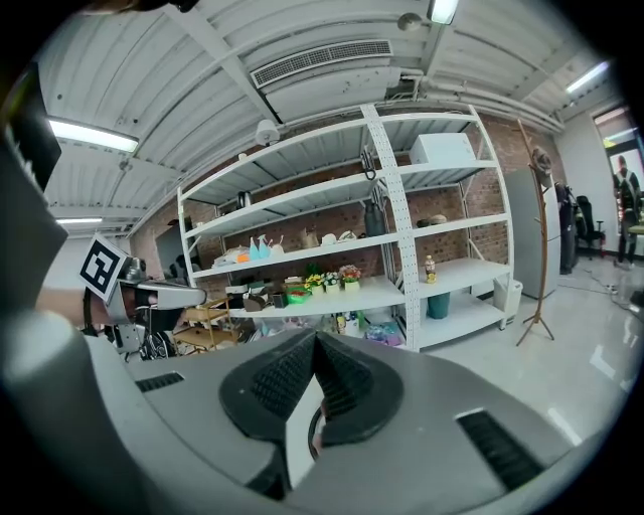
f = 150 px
**Question:** farther from camera: pixel (x=234, y=282) or pixel (x=274, y=276)?
**Answer:** pixel (x=274, y=276)

**Question:** 2 feet: is pixel (x=346, y=166) farther than that from the camera? Yes or no?
**Answer:** yes

**Question:** Depth to pixel (x=334, y=324), please. I need it in feet. A rough figure will do. Digits only.
**Answer:** 5

**Question:** Distance of pixel (x=282, y=265) from the lens (feet)? A rough figure will do. Digits only.
**Answer:** 6

**Question:** Distance from camera: which is greater, pixel (x=274, y=171) or pixel (x=336, y=300)?
**Answer:** pixel (x=274, y=171)

